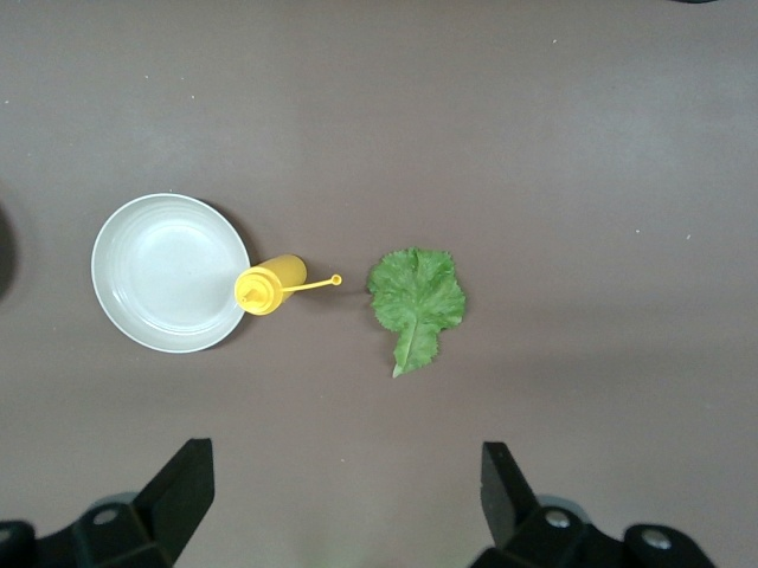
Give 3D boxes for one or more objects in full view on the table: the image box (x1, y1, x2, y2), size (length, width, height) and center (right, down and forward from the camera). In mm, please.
1. yellow squeeze bottle: [235, 254, 342, 316], [86, 45, 160], [-91, -11, 503] mm
2. green lettuce leaf: [367, 247, 465, 376], [149, 109, 21], [52, 30, 578] mm

